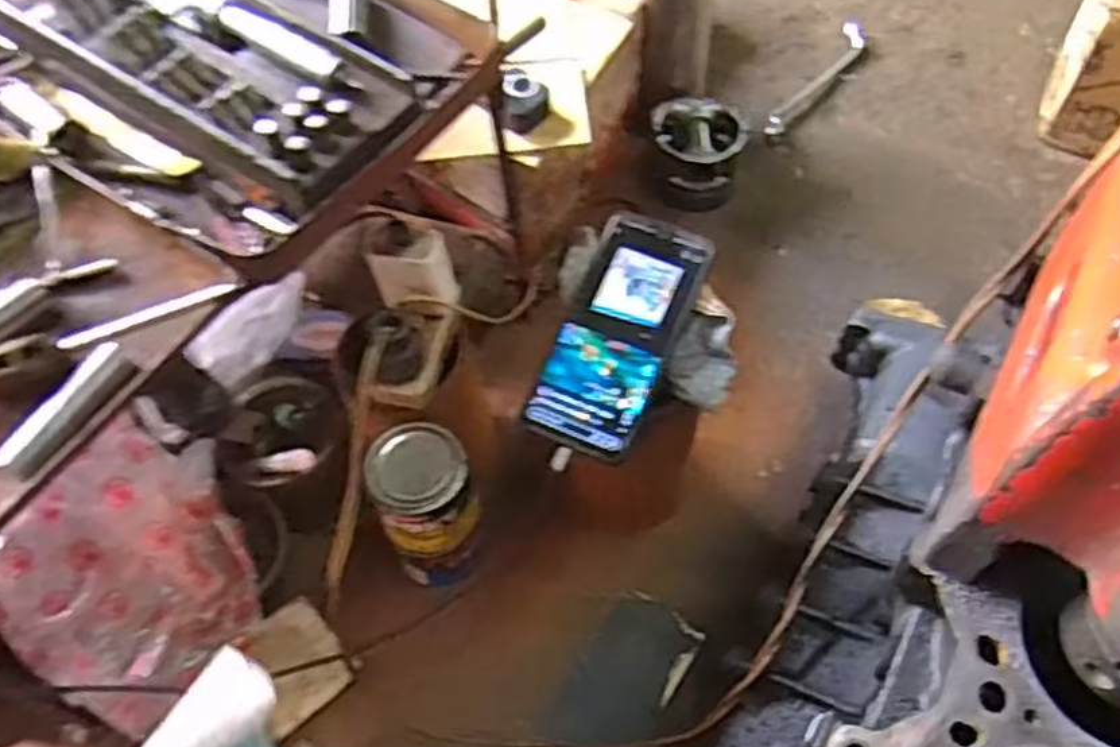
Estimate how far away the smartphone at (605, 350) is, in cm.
62.7
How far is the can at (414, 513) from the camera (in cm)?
70.7
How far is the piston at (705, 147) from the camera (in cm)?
96.5
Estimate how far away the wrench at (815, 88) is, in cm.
107.0
